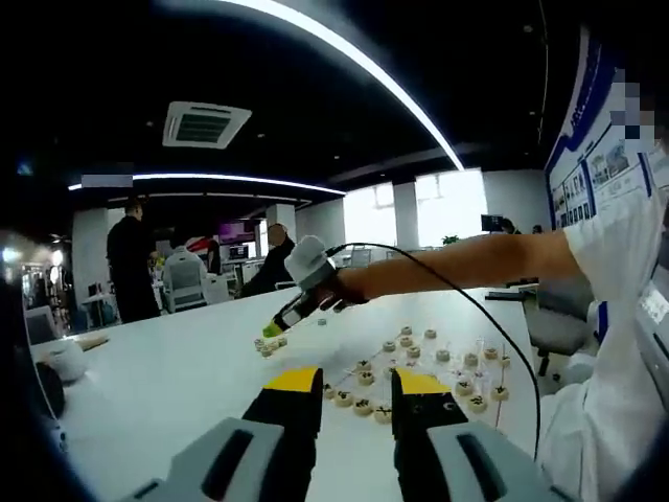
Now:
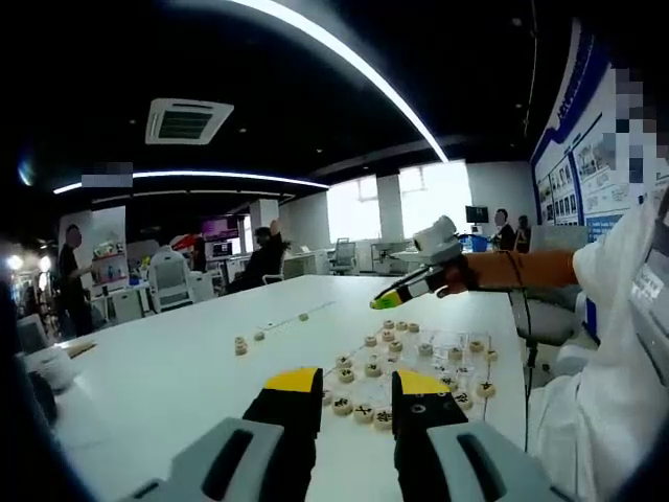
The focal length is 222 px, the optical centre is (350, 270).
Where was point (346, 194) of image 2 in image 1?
[362, 200]
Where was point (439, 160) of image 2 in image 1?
[455, 168]
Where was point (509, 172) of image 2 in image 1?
[524, 180]
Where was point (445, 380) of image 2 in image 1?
[462, 383]
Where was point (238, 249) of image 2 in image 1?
[254, 253]
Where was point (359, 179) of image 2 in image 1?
[375, 186]
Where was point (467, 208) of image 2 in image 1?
[483, 217]
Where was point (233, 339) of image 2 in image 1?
[252, 341]
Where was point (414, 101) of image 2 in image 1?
[430, 109]
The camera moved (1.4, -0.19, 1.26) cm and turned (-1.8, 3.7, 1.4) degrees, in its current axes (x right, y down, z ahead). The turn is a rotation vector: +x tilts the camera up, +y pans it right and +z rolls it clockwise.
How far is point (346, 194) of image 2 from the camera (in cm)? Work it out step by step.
Match in image 1: (362, 200)
Lens distortion: small
With the camera's turn undone = (362, 200) rotated by (1.8, -3.7, -1.4) degrees = (346, 192)
Parallax in y = 192 - 194 = -2 px, too small to triangulate
Depth: about 586.7 cm
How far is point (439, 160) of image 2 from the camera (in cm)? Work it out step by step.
Match in image 1: (455, 168)
Lens distortion: too large to triangulate
Depth: about 422.4 cm
